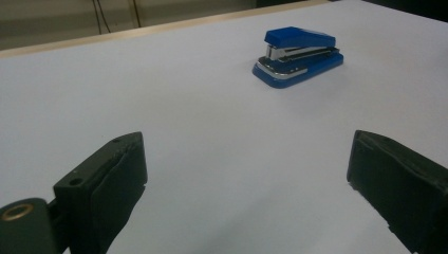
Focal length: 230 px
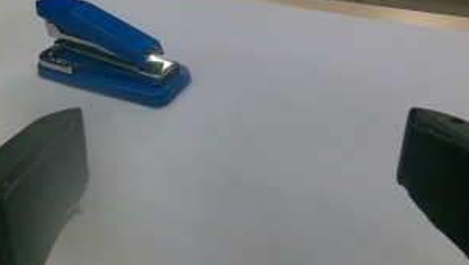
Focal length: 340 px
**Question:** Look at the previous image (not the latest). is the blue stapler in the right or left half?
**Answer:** right

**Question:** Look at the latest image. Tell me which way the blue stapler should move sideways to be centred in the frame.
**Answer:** right

